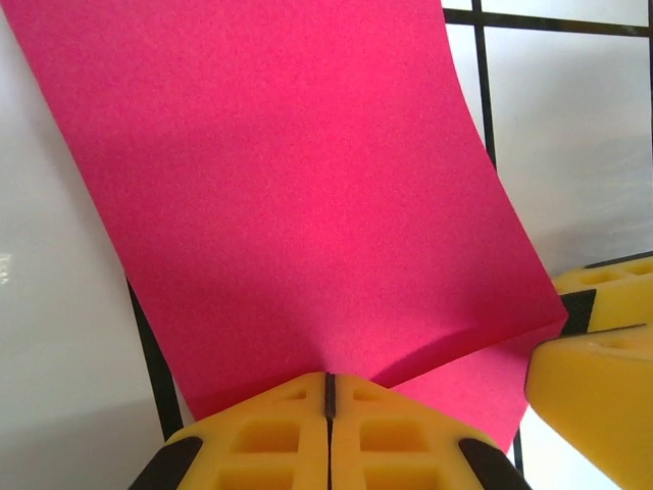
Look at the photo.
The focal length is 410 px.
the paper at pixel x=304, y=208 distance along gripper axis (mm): 15
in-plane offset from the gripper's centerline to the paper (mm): left 6 and up 40
